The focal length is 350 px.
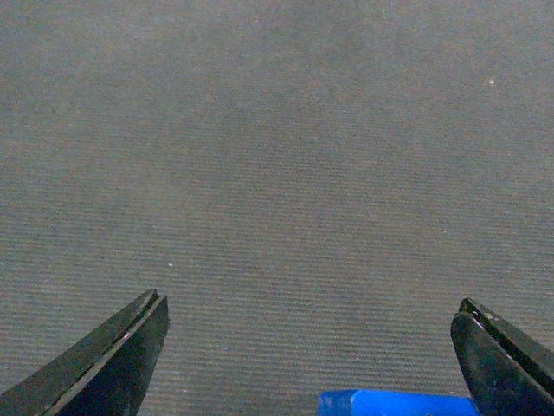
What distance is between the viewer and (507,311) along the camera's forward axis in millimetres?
172

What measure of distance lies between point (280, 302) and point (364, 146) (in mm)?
112

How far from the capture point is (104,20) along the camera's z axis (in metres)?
0.268

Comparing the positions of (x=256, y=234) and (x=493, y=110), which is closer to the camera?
(x=256, y=234)

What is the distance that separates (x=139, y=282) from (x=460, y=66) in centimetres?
26.4

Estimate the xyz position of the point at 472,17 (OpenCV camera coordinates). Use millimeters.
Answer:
(161, -169, 292)

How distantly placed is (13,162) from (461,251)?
10.19 inches

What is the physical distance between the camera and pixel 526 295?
0.579 ft

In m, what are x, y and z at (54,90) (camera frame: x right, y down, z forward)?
(-0.151, -0.084, 0.231)

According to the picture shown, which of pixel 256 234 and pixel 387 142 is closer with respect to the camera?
pixel 256 234

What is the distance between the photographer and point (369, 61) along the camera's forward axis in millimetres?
256

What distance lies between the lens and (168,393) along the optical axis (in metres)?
0.150

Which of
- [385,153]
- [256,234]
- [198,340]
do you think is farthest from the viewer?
[385,153]

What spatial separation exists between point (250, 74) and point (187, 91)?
4.6cm

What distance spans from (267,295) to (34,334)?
108 millimetres

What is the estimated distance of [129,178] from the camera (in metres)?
0.199

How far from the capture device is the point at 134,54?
9.85 inches

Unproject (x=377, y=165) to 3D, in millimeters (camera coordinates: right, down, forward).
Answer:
(58, -32, 212)

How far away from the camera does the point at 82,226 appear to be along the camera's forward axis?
185 mm

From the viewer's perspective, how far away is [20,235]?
7.18 inches

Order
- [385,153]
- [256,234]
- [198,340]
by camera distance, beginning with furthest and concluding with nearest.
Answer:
[385,153] → [256,234] → [198,340]

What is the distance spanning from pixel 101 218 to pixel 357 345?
0.147m

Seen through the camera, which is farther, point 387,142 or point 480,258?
point 387,142
